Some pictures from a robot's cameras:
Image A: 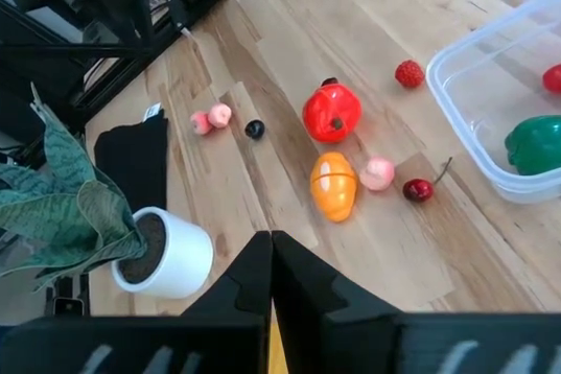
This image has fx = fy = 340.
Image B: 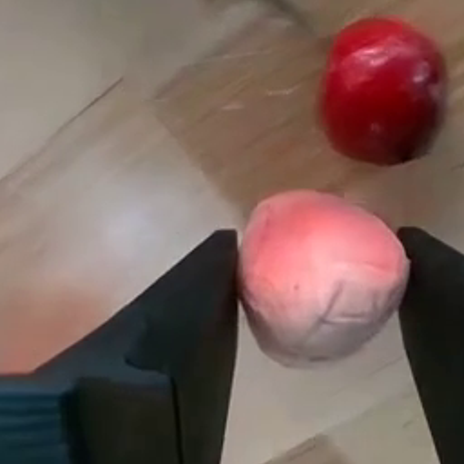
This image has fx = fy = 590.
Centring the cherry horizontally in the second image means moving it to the left.
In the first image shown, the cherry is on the right.
